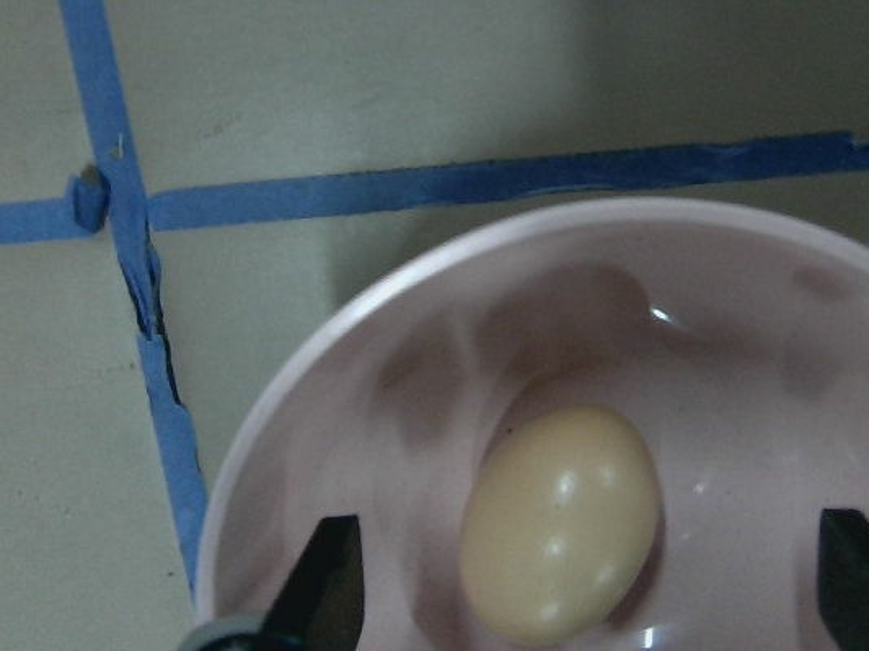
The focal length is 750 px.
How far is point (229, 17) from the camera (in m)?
0.165
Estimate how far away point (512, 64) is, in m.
0.171
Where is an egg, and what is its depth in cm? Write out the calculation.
Position in the image: (563, 504)
Edges: (474, 489), (645, 561)
Span in the image = sqrt((645 - 474)^2 + (561 - 489)^2) = 186 px
Physical span ≈ 4.1 cm
Distance = focal length * physical span / span in the image = 750 * 4.1 / 186 = 16.5 cm
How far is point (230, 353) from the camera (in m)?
0.185
